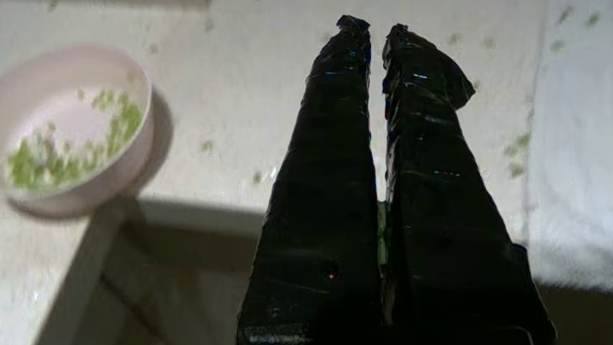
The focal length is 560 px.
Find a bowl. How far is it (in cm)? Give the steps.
Pixel: (38, 123)
Endpoints: (17, 205), (110, 47)
Apparent size = sqrt((110 - 17)^2 + (205 - 47)^2) = 183 px
Actual size: about 11.4 cm
Distance from the camera = focal length * actual size / apparent size = 560 * 11.4 / 183 = 34.9 cm
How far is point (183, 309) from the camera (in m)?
0.533
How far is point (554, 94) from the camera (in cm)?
37.4
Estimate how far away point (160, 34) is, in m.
0.438
